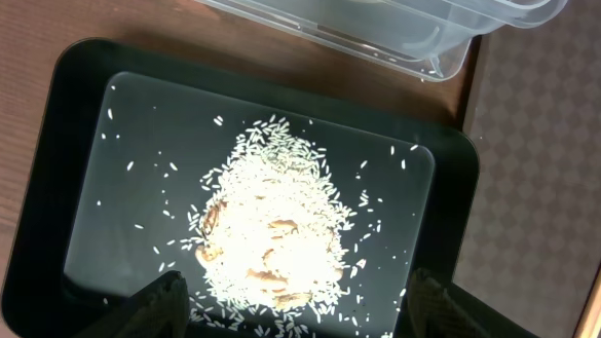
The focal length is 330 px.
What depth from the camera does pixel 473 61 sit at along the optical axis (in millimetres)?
256

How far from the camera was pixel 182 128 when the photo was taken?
0.24 meters

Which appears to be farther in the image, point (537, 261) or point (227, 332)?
point (537, 261)

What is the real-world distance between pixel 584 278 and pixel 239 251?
0.27 meters

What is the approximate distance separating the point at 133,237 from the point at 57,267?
54mm

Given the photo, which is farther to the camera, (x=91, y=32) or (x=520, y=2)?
(x=91, y=32)

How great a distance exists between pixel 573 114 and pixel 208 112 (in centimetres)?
28.3

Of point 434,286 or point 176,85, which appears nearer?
point 434,286

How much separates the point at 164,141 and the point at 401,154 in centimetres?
17.3

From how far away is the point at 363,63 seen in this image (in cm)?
24.9

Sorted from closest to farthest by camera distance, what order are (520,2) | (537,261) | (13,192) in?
1. (520,2)
2. (13,192)
3. (537,261)

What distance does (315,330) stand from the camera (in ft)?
0.82

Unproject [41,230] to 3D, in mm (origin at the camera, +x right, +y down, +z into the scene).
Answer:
(-165, 39, 207)

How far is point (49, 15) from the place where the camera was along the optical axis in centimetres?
23.0

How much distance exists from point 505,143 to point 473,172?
67 millimetres

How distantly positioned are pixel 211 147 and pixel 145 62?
69 mm

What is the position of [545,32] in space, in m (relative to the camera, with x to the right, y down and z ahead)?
(0.190, -0.106, 0.260)

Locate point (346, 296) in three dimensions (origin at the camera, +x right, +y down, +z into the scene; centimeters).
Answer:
(3.5, 9.5, 25.0)

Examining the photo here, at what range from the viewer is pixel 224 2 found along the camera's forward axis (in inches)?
9.33

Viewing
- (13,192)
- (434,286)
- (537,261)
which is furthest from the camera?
(537,261)

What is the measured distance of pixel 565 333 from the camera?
26.7cm

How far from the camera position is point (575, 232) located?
0.27 metres

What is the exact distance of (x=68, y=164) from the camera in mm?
217
